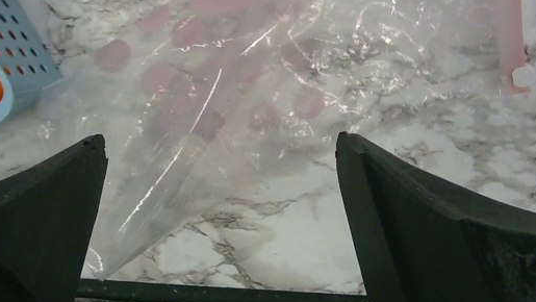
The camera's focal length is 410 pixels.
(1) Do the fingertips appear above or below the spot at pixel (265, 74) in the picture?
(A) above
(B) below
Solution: B
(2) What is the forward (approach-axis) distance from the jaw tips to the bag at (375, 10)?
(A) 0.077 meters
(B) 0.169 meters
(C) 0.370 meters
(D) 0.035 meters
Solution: B
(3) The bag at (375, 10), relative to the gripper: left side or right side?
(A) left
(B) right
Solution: B
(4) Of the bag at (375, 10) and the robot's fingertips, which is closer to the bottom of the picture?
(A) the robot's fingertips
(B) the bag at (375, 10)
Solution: A
